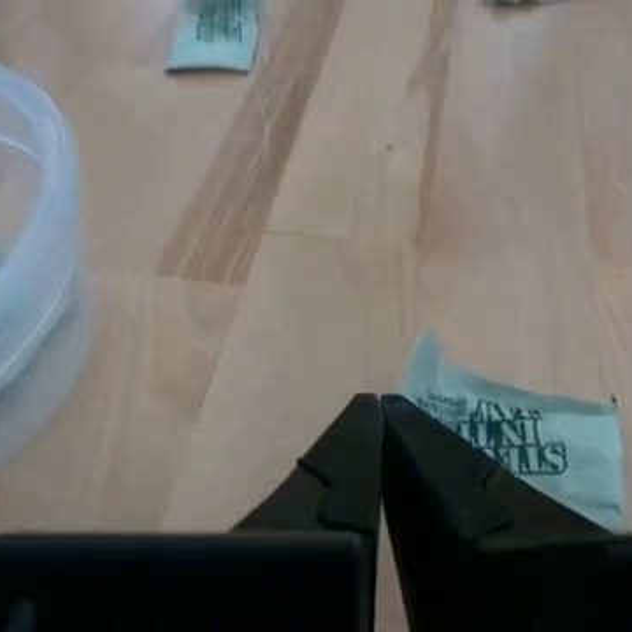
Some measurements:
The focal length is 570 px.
Q1. Where is the small pale green paper packet at (218,32) relative to my fingertips, in my own frame in millimetres? Reply in plain English.
A1. To get to the small pale green paper packet at (218,32): 53 mm left, 84 mm up and 163 mm forward.

